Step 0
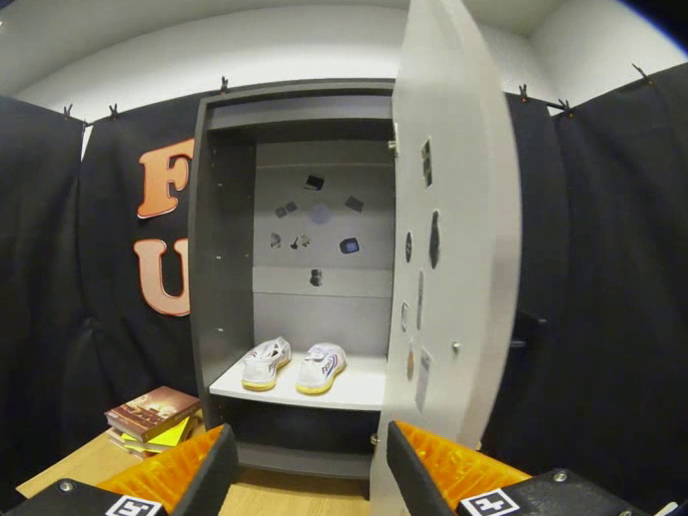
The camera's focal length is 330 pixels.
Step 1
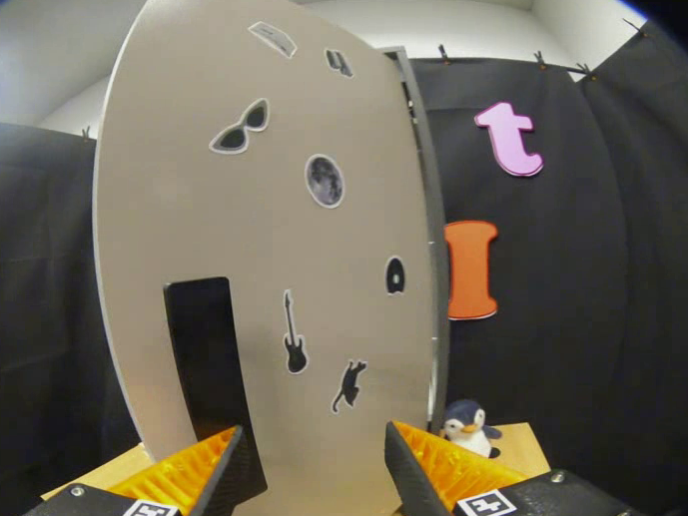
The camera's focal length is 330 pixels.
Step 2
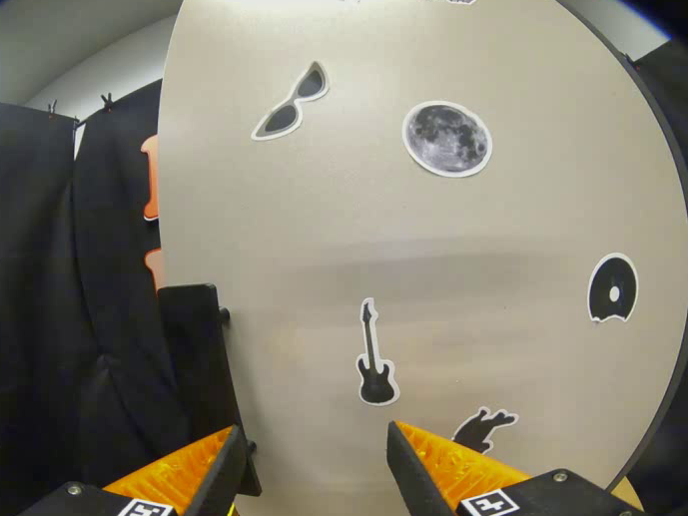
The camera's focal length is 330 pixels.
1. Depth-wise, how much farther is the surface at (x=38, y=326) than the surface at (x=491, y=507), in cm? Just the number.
47.9
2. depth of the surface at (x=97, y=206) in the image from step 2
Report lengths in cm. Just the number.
71.5
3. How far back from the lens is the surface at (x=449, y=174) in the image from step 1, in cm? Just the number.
109.5
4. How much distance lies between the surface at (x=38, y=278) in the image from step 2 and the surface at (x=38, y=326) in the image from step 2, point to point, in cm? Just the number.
14.5
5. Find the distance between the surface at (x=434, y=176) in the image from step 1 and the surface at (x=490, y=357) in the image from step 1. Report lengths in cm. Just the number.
89.3
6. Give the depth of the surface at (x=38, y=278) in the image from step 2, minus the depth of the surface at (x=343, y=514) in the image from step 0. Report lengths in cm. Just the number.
12.2
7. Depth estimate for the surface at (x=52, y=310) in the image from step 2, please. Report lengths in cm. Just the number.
59.0
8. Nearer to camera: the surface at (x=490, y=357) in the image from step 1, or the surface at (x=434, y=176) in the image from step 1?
surface at (x=434, y=176) in the image from step 1
